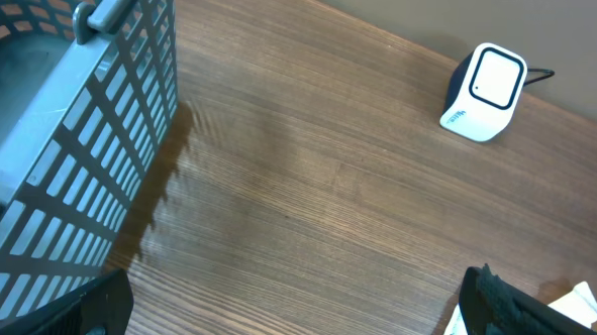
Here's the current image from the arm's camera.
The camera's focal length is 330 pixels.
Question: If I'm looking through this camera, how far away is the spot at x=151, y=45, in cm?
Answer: About 26.4 centimeters from the camera.

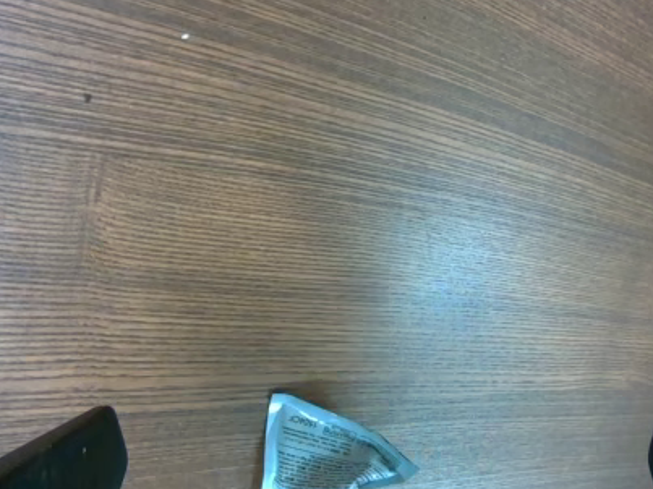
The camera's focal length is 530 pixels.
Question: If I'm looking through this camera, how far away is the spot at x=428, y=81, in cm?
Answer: About 25.2 centimeters from the camera.

